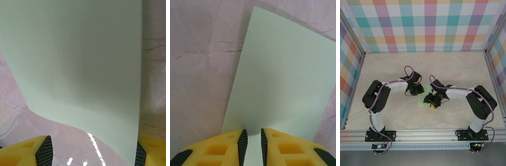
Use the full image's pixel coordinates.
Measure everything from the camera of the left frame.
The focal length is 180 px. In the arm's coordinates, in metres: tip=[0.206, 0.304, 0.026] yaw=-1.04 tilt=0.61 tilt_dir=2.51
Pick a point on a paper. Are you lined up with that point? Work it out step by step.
Paper: pixel (76, 49)
Spot straight below the gripper: (104, 123)
Gap right in the image ≈ -0.015 m
Gap up in the image ≈ 0.046 m
Image right, in the arm's axes = (cos(yaw), sin(yaw)) = (cos(-1.04), sin(-1.04)) = (0.506, -0.862)
Image up, in the arm's axes = (-sin(yaw), cos(yaw)) = (0.862, 0.506)
Move = gap right × image right + gap up × image up = -0.015 × (0.506, -0.862) + 0.046 × (0.862, 0.506) = (0.032, 0.036) m
Goal = tip + move = (0.206, 0.304) + (0.032, 0.036) = (0.238, 0.340) m
Distance to move = √(0.032² + 0.036²) = 0.048 m
Lined up (within 0.02 m)? 0.048 ≥ 0.02, so no
